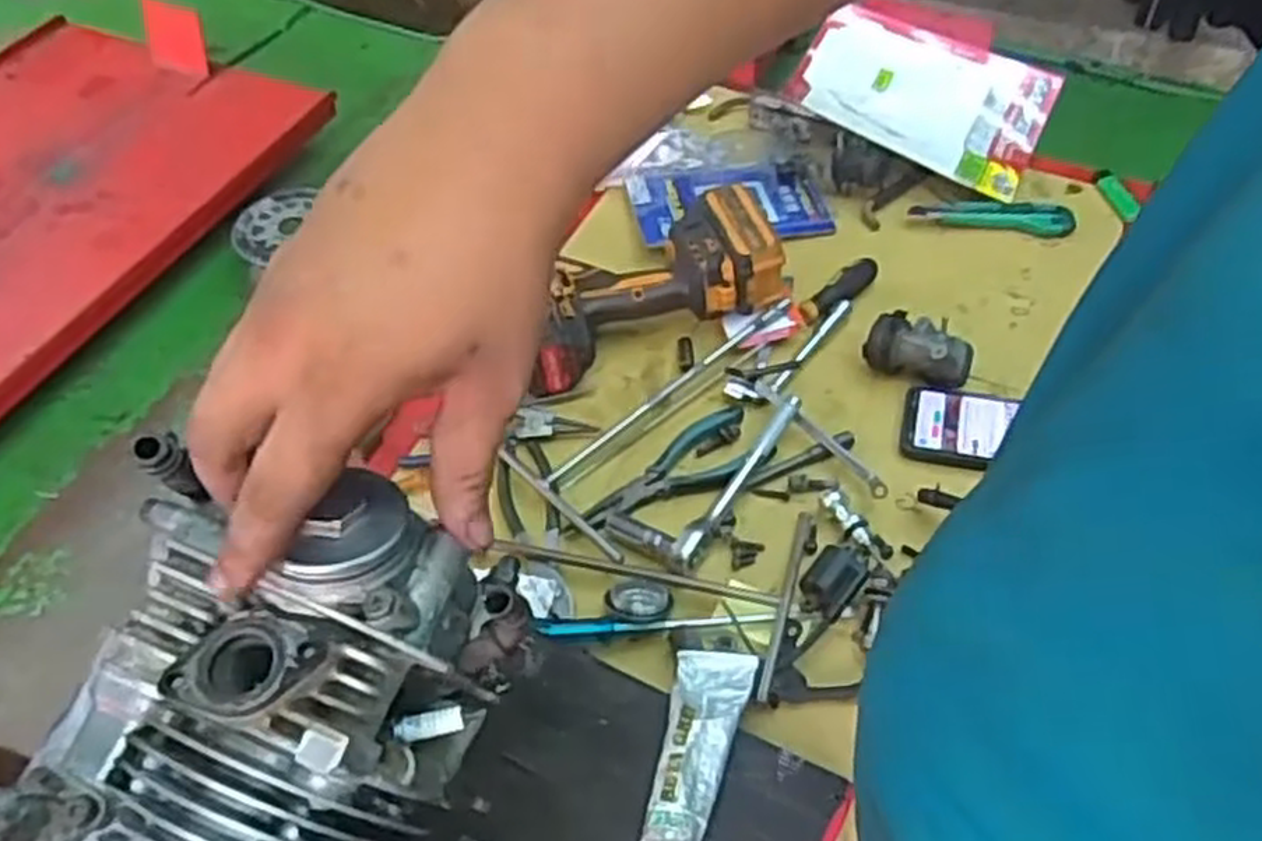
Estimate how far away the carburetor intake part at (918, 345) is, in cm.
93.5
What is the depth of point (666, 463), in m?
0.851
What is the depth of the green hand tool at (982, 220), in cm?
106.7
